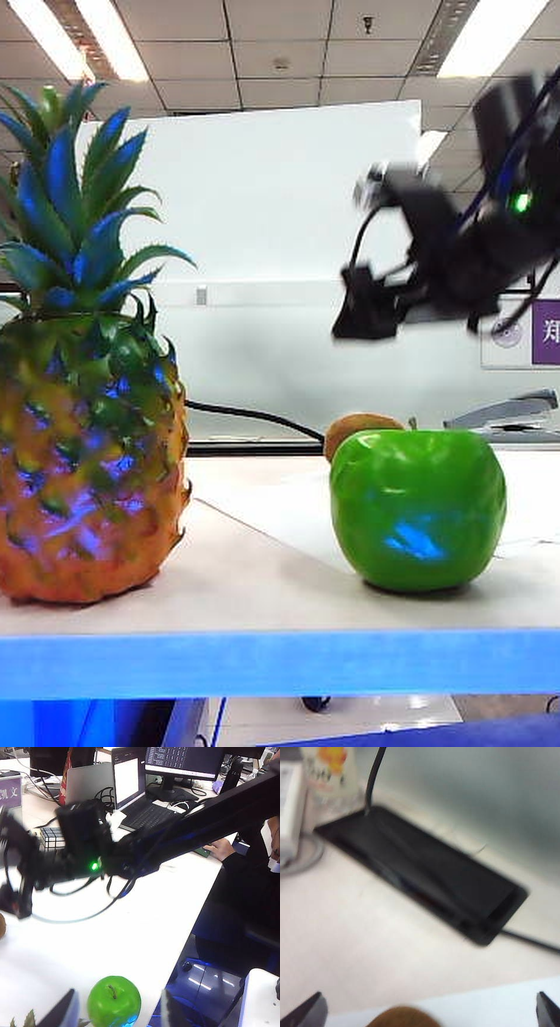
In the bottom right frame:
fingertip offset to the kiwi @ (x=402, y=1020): 2 cm to the left, 7 cm down, 4 cm forward
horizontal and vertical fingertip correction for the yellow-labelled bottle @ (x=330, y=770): 15 cm to the left, 3 cm up
